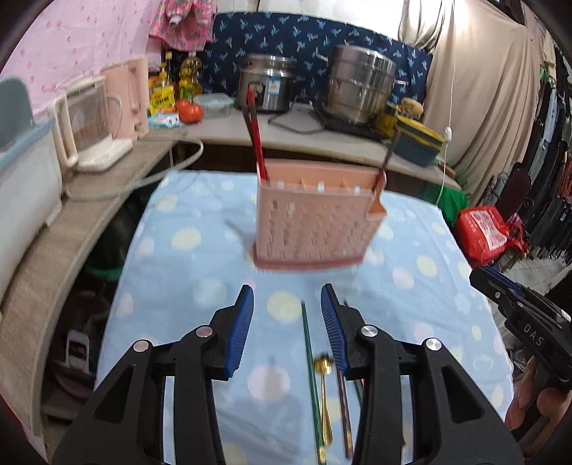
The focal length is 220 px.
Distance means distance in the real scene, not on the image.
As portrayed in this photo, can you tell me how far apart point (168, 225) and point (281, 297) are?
24.1 centimetres

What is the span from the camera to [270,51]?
81.5cm

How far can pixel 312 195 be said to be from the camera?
239mm

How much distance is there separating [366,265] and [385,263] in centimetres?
4.2

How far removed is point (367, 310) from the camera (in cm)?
29.1

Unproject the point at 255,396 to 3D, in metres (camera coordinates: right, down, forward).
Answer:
(-0.034, 0.182, 0.193)

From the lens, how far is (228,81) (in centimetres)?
94.5

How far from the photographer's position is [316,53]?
0.820 m

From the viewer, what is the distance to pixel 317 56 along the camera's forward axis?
838 mm

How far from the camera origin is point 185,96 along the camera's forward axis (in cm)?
74.2

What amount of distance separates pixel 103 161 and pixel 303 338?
51.9 centimetres

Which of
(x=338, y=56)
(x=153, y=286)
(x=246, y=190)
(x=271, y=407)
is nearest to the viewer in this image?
(x=271, y=407)

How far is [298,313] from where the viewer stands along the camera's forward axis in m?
0.279

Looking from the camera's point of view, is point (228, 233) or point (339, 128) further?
point (339, 128)

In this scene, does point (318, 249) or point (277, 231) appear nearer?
point (277, 231)

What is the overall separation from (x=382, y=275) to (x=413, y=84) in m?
1.087

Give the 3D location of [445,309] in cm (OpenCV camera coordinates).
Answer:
(28.4, 13.8, 29.8)
